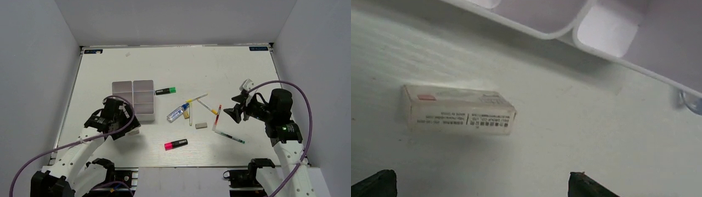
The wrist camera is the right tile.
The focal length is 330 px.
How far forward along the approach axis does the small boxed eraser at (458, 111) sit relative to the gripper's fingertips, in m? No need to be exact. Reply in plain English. Only counting the approach direction, the small boxed eraser at (458, 111) is forward of the fingertip plane by 0.04 m.
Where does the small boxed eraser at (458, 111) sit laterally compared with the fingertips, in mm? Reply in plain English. Relative to the jaws, the side-to-side position of the small boxed eraser at (458, 111) is 12 mm to the left.
